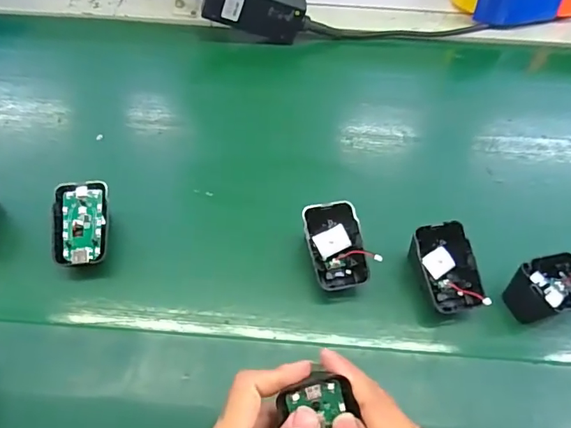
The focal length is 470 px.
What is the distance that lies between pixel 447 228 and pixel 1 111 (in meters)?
0.46

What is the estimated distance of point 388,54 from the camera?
2.083 feet

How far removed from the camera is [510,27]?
60.6 cm

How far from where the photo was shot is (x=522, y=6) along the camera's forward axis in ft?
1.98

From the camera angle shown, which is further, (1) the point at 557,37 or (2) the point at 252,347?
(1) the point at 557,37

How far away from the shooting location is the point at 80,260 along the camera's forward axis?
0.37 meters

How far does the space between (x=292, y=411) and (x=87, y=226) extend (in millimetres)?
226

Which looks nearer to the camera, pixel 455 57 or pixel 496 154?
pixel 496 154

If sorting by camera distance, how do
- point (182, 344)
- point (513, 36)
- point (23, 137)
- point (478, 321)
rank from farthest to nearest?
point (513, 36) > point (23, 137) > point (478, 321) > point (182, 344)

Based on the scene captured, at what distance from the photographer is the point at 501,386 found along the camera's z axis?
35.8 cm

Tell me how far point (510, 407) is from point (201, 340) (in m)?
0.23

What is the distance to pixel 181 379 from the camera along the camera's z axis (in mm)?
332

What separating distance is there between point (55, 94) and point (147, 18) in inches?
6.35

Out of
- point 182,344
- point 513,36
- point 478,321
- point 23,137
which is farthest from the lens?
point 513,36

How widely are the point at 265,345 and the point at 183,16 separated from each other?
0.44 metres

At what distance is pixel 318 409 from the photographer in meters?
0.27

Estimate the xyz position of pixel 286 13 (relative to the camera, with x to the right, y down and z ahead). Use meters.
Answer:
(0.001, -0.233, 0.546)

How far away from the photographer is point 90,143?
1.565 ft

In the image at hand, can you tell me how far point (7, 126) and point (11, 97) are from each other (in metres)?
0.05

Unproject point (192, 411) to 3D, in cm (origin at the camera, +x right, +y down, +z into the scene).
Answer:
(-6.4, 13.6, 32.6)

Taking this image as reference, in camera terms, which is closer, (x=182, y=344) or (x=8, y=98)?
(x=182, y=344)

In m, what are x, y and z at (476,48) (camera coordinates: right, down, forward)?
(0.242, -0.211, 0.611)

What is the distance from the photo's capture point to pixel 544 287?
0.37 metres
